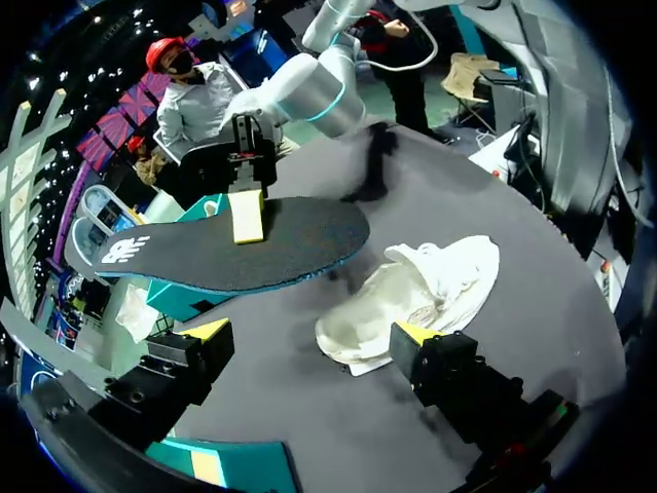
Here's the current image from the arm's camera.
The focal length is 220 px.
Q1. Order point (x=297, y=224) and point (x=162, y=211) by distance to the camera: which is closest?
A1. point (x=297, y=224)

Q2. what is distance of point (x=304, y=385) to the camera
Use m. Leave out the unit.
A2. 0.304

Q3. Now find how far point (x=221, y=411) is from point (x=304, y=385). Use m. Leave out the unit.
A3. 0.220

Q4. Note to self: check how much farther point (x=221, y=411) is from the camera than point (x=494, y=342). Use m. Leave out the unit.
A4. 0.101

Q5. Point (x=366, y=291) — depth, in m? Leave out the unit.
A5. 0.265

